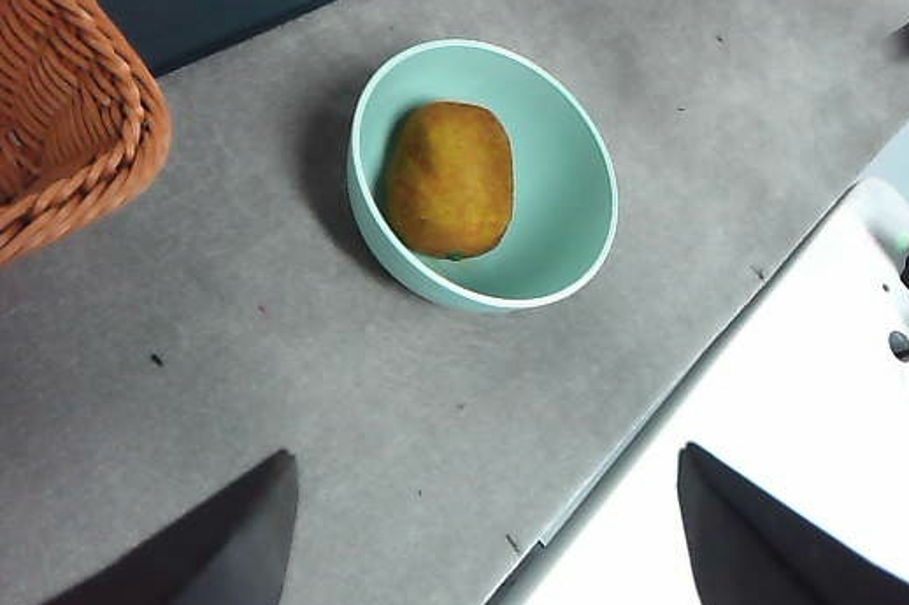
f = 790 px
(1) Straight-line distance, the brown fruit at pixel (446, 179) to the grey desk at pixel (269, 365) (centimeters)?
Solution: ~10.2 centimetres
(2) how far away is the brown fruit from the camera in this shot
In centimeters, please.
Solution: ~32.4 centimetres
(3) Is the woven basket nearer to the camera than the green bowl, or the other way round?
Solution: The woven basket
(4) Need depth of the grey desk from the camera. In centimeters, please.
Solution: ~31.1 centimetres
